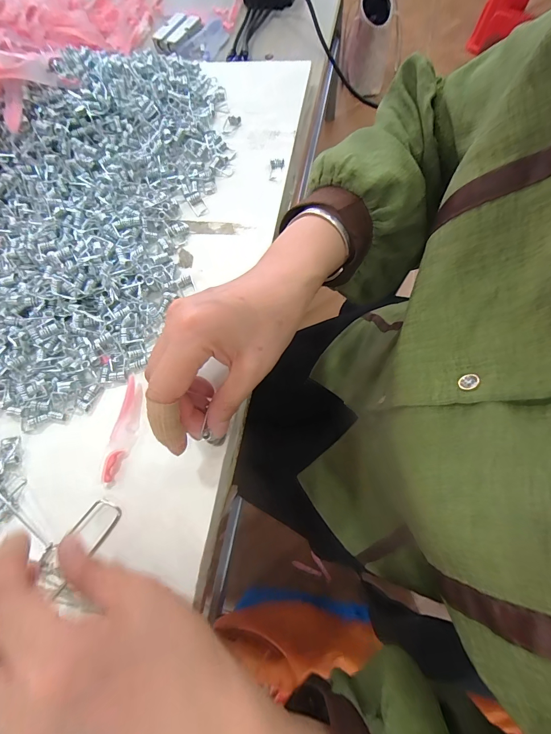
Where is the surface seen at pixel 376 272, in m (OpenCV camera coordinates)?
(0.088, -0.083, 0.291)

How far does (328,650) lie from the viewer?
0.502m

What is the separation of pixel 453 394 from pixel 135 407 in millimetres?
227

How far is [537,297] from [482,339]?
3.5cm

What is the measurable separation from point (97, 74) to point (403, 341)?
1.465ft

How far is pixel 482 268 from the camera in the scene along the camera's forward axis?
202mm

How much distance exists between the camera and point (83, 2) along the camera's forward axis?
511 mm

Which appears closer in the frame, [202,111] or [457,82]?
[457,82]

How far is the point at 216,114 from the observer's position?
14.44 inches

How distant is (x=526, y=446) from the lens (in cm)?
17.2

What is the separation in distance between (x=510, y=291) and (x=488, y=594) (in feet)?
0.526

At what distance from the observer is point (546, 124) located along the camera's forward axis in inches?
6.91

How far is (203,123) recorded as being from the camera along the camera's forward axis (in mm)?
355

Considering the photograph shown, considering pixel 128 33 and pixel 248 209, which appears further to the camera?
pixel 128 33

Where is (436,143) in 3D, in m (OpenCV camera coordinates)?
(0.124, -0.172, 0.256)

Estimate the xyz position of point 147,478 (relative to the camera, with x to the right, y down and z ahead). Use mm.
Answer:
(-93, 81, 242)

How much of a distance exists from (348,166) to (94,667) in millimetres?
317

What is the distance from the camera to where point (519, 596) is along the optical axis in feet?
0.473

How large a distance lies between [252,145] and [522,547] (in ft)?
1.300

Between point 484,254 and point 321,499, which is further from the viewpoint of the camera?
point 321,499

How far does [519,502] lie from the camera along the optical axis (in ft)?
0.516

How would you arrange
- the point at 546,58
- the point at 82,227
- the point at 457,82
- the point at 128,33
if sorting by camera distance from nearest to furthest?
the point at 546,58
the point at 457,82
the point at 82,227
the point at 128,33

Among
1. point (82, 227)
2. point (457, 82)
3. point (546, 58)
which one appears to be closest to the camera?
point (546, 58)
